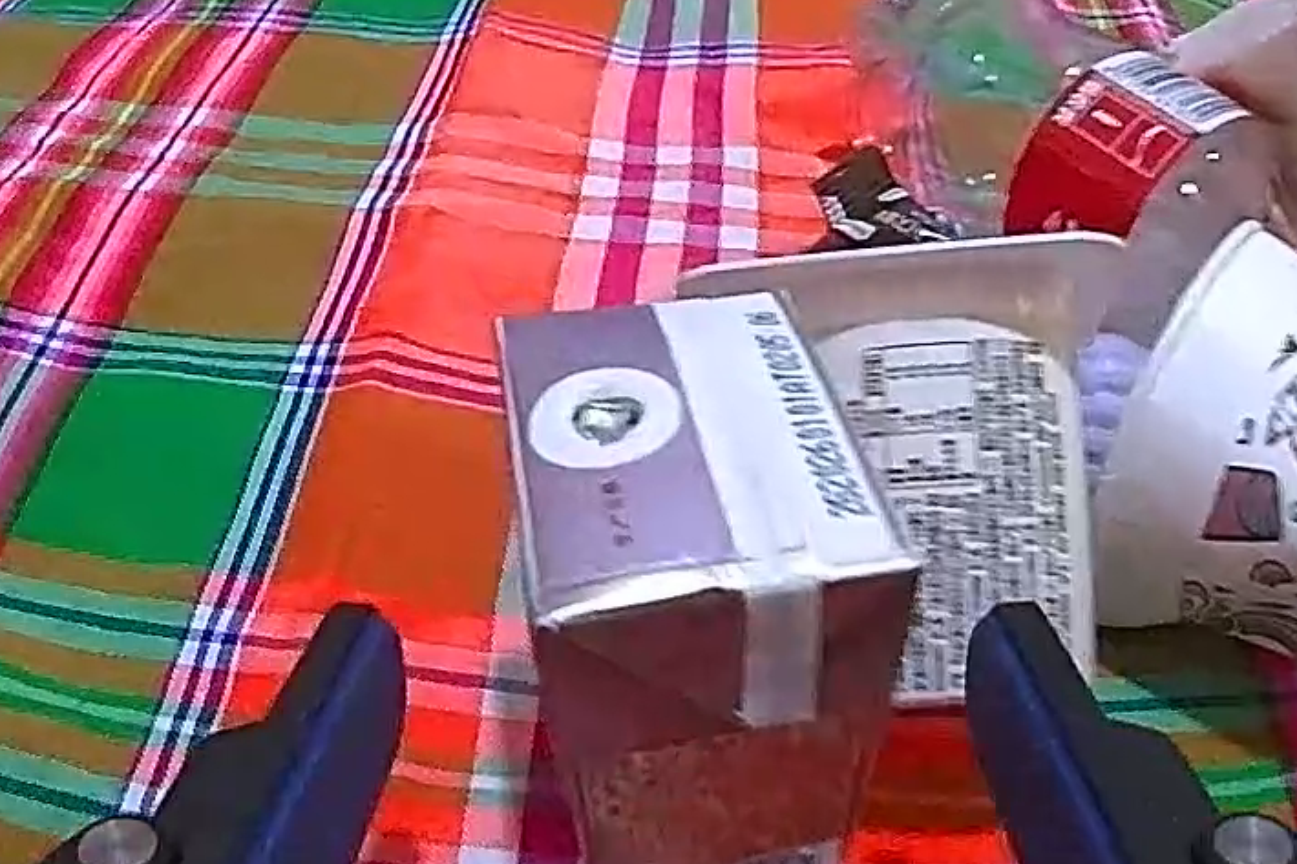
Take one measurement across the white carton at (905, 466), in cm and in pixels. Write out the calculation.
Actual size ≈ 6.1 cm
Endpoints: (898, 242), (913, 708)
Size in the image = √((913 − 898)² + (708 − 242)²) = 466 px
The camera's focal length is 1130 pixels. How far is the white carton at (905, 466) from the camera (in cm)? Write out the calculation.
Depth = focal length × actual size / size in the image = 1130 × 6.1 / 466 = 14.8 cm
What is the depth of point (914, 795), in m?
0.159
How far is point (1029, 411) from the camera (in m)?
0.144
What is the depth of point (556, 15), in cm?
32.8
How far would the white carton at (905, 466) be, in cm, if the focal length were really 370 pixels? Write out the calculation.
Depth = focal length × actual size / size in the image = 370 × 6.1 / 466 = 4.8 cm
